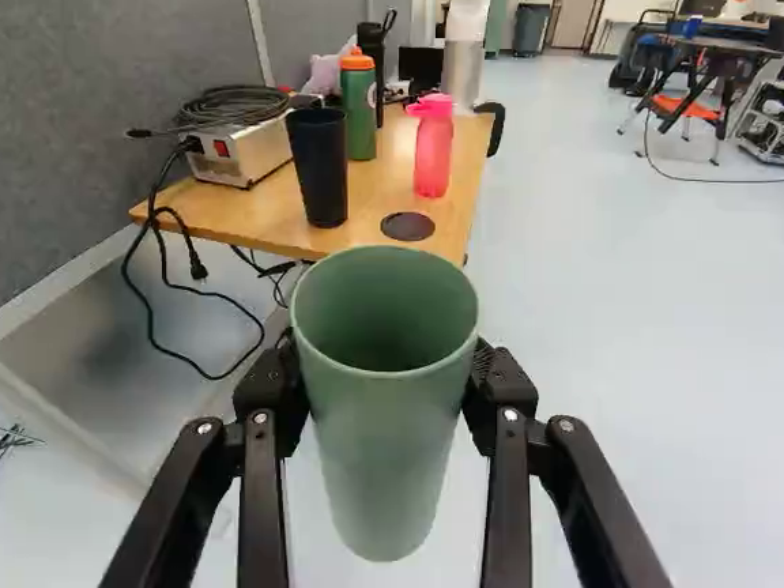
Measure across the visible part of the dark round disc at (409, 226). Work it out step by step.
True size ≈ 9.2 cm
Edges: (380, 226), (434, 226)
Apparent size = 434 - 380 = 54 px
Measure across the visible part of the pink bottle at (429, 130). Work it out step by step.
True size ≈ 17.8 cm
Edges: (429, 94), (429, 198)
Apparent size = 198 - 94 = 104 px
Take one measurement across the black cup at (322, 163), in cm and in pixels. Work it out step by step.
True size ≈ 7.6 cm
Edges: (294, 164), (346, 163)
Apparent size = √((346 - 294)² + (164 - 163)²) = 52 px
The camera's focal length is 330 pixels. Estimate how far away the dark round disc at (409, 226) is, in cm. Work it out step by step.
Distance = focal length × true size / apparent size = 330 × 9.2 / 54 = 56.2 cm
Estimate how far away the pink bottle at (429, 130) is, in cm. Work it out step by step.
Distance = focal length × true size / apparent size = 330 × 17.8 / 104 = 56.5 cm
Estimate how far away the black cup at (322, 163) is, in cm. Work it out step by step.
Distance = focal length × true size / apparent size = 330 × 7.6 / 52 = 48.2 cm
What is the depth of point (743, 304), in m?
1.406
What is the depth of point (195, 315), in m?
0.837
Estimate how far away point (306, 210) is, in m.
0.536
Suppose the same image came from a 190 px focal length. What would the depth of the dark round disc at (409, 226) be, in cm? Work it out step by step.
Distance = focal length × true size / apparent size = 190 × 9.2 / 54 = 32.4 cm
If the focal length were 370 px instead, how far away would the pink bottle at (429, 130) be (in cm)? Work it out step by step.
Distance = focal length × true size / apparent size = 370 × 17.8 / 104 = 63.3 cm
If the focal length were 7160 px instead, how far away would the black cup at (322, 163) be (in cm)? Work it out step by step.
Distance = focal length × true size / apparent size = 7160 × 7.6 / 52 = 1046.5 cm
